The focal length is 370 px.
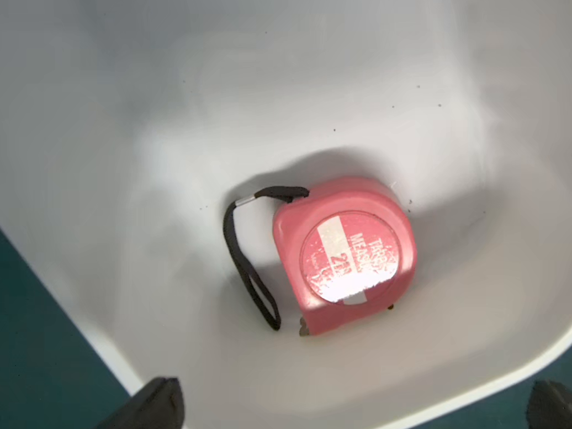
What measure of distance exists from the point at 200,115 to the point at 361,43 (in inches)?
2.77

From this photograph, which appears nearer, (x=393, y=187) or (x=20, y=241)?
(x=20, y=241)

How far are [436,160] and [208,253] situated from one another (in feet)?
0.362

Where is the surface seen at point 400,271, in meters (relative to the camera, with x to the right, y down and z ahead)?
(0.050, 0.023, 0.155)

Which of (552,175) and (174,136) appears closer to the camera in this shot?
(552,175)

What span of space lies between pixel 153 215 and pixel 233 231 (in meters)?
0.032

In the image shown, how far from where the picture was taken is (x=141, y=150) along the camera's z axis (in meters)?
0.161

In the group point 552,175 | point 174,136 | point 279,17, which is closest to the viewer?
point 552,175

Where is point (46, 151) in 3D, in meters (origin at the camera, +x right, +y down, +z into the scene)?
(-0.070, -0.018, 0.127)

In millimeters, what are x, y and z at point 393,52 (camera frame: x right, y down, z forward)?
(44, -61, 142)

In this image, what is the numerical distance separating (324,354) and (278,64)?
117 mm

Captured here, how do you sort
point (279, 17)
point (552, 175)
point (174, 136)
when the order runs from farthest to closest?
point (174, 136), point (279, 17), point (552, 175)

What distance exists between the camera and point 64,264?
0.403 ft

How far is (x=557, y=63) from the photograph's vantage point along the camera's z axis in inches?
3.73

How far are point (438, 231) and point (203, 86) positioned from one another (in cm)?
11.8

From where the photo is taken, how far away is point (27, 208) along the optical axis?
118 millimetres

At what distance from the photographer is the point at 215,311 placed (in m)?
0.175

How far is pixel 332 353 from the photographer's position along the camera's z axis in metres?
0.165

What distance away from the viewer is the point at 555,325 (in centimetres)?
11.5

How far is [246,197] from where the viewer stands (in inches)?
6.62

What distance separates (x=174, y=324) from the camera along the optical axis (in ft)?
0.503

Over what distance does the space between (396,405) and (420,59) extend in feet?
0.412
